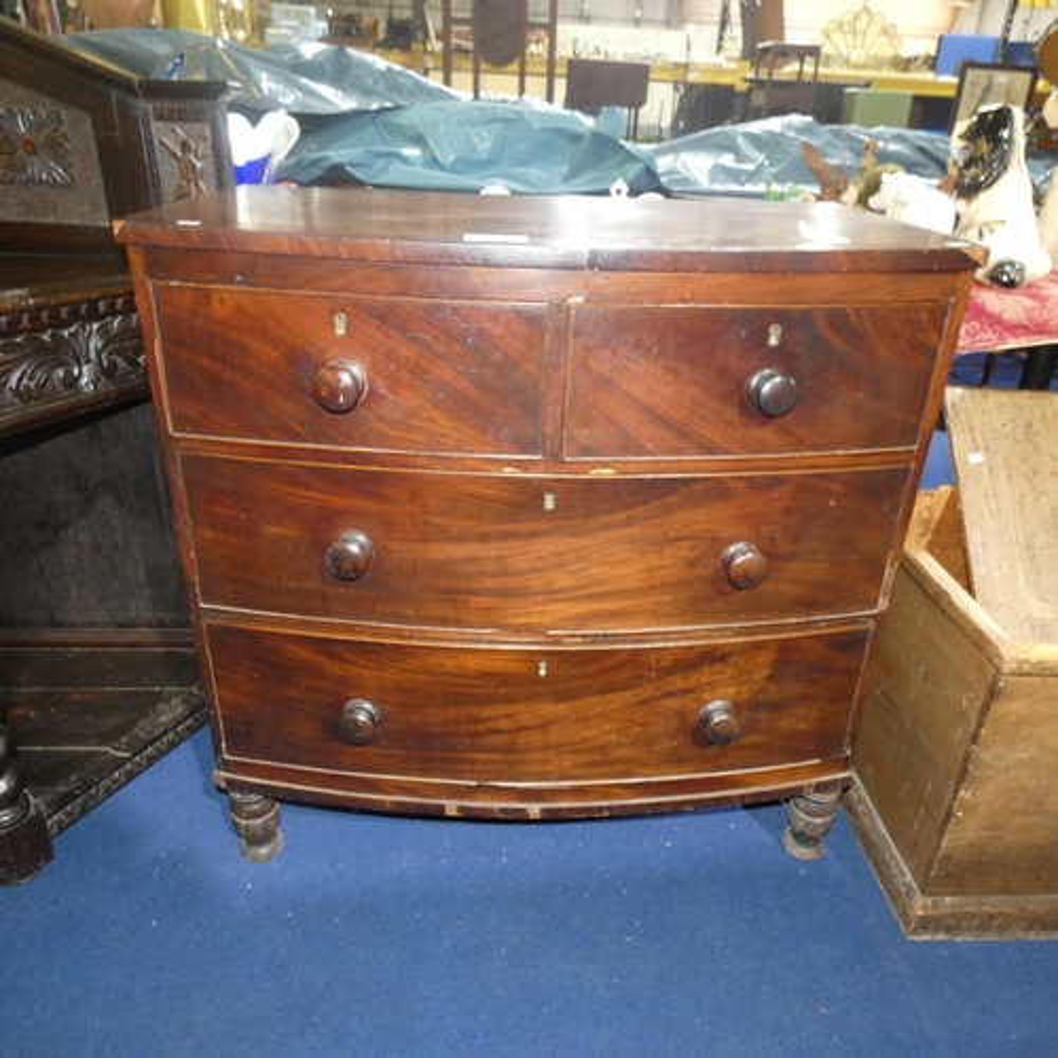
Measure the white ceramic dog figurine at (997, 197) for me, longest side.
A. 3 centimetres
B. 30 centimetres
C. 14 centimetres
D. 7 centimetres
B.
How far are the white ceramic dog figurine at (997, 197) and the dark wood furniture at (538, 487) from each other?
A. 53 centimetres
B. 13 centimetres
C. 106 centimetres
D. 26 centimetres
C.
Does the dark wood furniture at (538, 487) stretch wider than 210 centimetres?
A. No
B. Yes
A.
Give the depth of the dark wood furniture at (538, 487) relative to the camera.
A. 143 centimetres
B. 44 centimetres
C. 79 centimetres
A.
